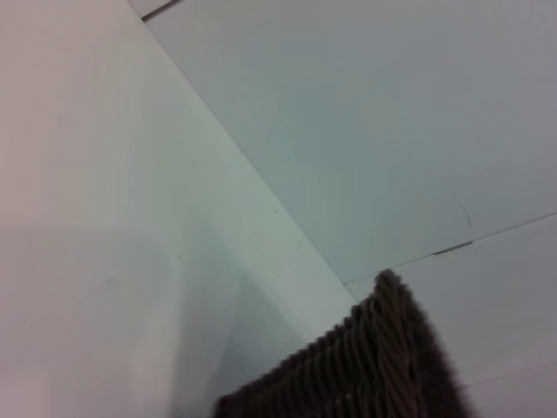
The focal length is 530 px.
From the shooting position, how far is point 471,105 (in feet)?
1.472

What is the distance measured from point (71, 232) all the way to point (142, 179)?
7.8cm

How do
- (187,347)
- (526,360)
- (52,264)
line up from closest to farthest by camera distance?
(52,264) → (187,347) → (526,360)

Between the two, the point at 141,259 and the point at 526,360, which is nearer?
the point at 141,259

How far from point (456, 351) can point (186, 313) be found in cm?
56.0

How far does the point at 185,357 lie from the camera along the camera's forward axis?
0.306 metres

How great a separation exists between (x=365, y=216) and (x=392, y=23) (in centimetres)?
21.9

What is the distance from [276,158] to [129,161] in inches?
7.74

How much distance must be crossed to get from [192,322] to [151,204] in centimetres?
7.7

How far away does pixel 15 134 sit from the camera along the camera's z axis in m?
0.252

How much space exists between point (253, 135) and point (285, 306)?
156 mm

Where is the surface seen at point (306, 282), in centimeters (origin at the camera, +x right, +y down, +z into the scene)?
(3.5, 7.3, 54.1)

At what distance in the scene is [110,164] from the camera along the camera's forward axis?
30.8 cm

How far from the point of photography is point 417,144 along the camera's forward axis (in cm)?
48.4

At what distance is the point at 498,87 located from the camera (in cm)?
43.4

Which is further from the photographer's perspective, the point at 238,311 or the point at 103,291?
the point at 238,311

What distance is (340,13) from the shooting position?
389 mm

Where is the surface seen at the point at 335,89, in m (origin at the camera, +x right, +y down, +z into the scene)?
(0.052, -0.101, 0.440)

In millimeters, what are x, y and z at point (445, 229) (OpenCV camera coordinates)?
(186, 20, 575)

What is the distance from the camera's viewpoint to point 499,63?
417mm

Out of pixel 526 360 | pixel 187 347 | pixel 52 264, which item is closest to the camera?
pixel 52 264

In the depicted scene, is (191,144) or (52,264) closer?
(52,264)

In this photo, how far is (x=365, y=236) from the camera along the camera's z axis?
0.581 m
